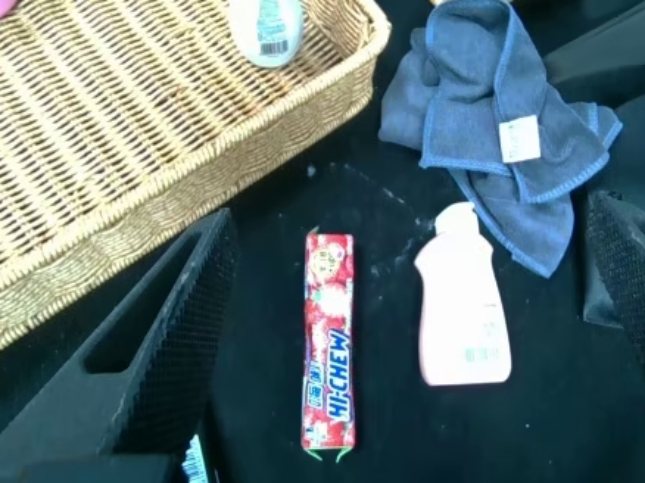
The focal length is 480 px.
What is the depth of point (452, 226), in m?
0.311
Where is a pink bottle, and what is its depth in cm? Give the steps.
Pixel: (463, 326)
Edges: (458, 203), (466, 383)
Span in the image = √((466 − 458)² + (383 − 203)²) = 180 px
Actual span ≈ 11.4 cm
Depth = focal length × actual span / span in the image = 480 × 11.4 / 180 = 30.4 cm
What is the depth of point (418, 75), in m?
0.344
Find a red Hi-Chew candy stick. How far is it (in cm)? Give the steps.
Pixel: (329, 421)
Edges: (328, 234), (328, 448)
Span in the image = 448 − 234 = 214 px
Actual span ≈ 12.5 cm
Depth = focal length × actual span / span in the image = 480 × 12.5 / 214 = 28.0 cm
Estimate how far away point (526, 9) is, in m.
0.411
